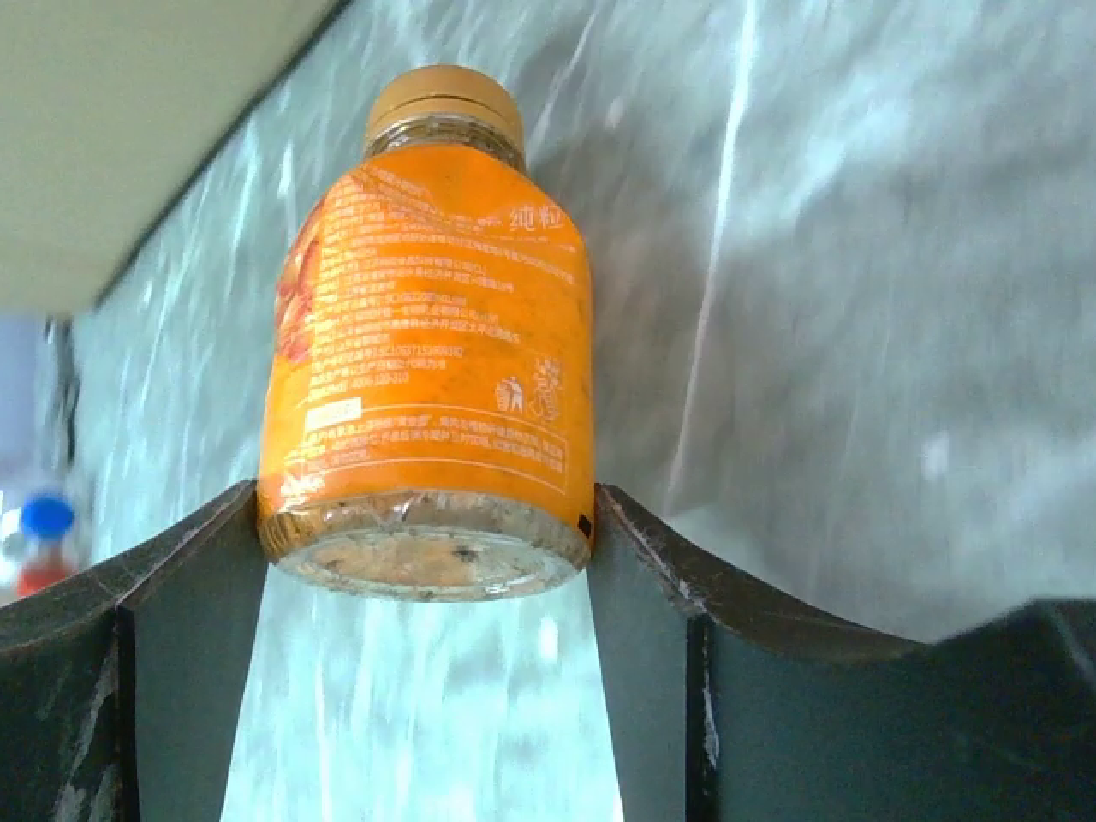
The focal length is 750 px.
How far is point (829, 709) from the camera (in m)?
0.051
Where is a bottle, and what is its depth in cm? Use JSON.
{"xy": [425, 471], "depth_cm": 11.9}
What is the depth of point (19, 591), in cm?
49.8
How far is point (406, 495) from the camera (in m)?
0.118
